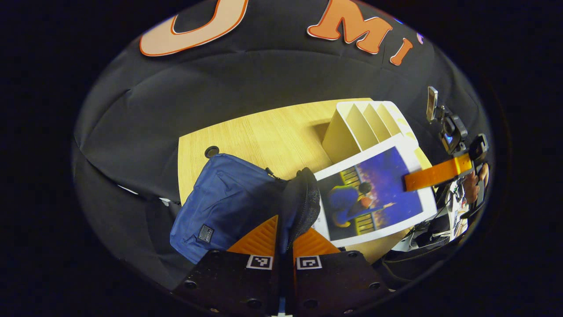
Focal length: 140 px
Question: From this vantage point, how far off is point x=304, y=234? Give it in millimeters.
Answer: Roughly 104 mm.

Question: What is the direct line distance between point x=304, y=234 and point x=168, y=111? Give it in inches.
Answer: approx 19.8 in

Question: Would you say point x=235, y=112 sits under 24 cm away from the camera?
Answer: No.

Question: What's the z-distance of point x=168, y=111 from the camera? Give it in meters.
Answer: Roughly 0.313 m.

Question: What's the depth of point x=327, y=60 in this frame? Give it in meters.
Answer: It's 0.348 m away.

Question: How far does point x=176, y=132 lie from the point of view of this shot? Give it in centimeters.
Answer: I'd say 42.4 cm.

